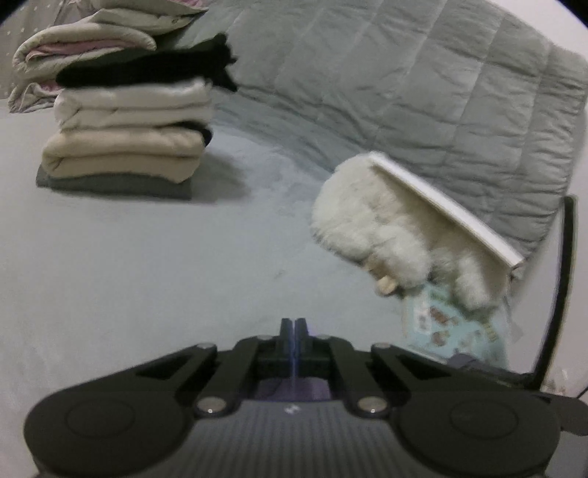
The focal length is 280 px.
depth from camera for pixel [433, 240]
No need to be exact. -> 312 millimetres
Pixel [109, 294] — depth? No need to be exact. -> 156 millimetres
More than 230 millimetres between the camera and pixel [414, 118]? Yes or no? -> Yes
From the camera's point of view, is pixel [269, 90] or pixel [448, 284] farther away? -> Pixel [269, 90]
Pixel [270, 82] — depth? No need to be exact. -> 579 millimetres
